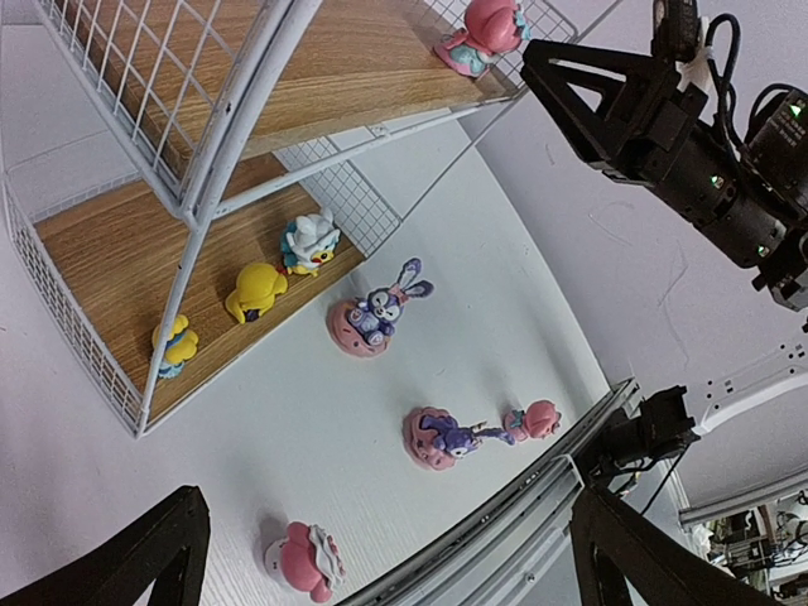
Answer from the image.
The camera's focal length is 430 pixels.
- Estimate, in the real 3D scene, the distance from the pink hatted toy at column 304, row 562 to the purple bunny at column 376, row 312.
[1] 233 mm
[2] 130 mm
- [1] 233 mm
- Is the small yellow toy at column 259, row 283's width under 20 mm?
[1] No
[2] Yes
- [1] No
